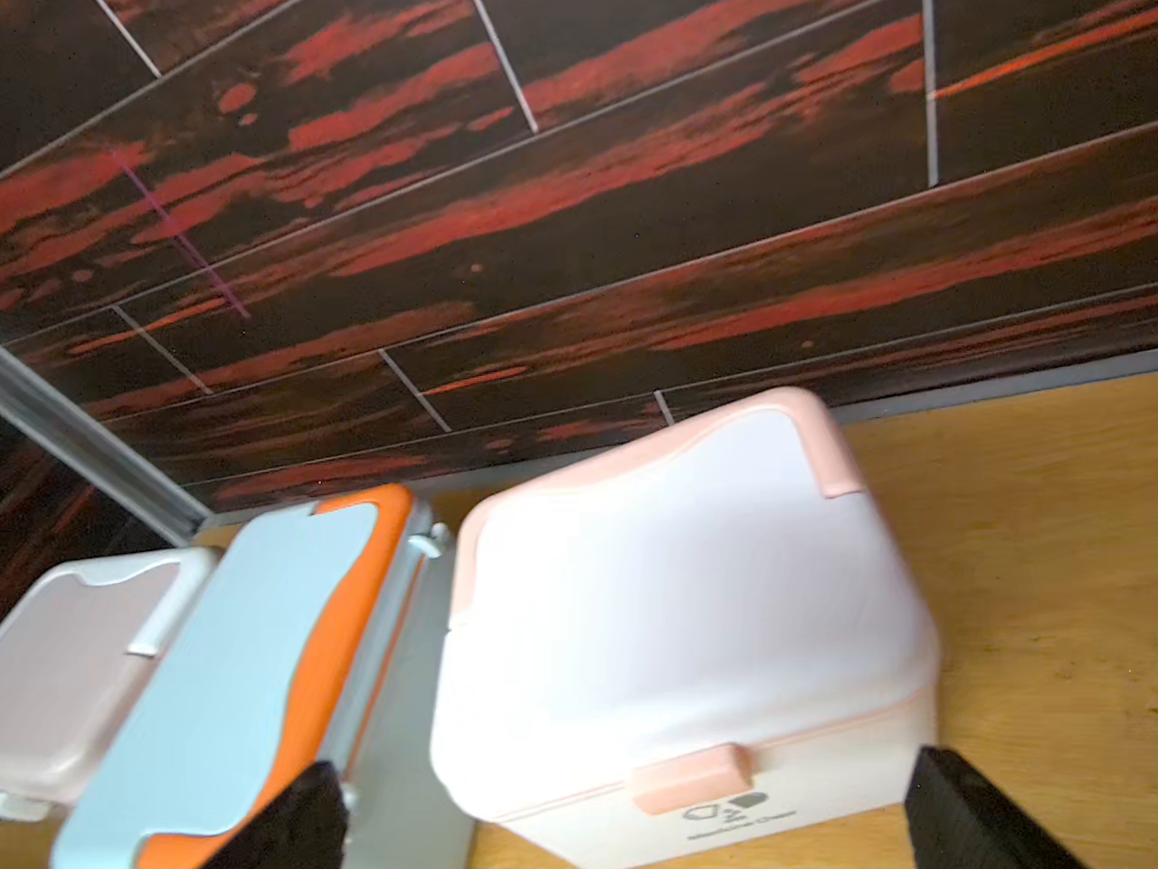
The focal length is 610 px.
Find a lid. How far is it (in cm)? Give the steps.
Position in the image: (689, 606)
Edge pixels: (436, 709), (888, 532)
Span in pixels = √((888 − 436)² + (709 − 532)²) = 485 px
True span ≈ 20.5 cm
Distance from the camera = focal length × true span / span in pixels = 610 × 20.5 / 485 = 25.8 cm
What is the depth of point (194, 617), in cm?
38.5
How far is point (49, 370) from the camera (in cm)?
64.7
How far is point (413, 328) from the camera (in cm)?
52.3
